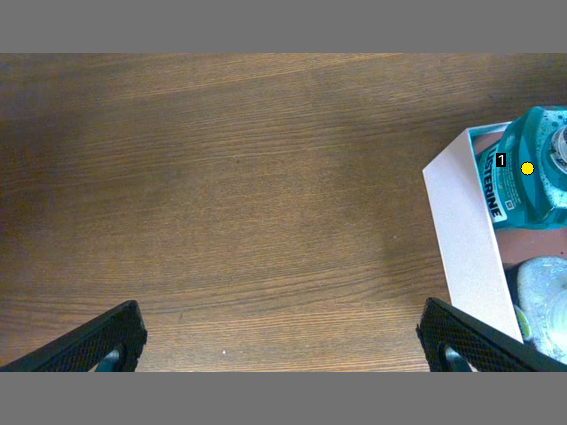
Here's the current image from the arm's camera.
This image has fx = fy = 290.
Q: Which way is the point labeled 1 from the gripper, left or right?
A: Right.
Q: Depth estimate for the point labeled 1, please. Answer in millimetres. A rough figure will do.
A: 174 mm.
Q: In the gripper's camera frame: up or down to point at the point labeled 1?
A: Up.
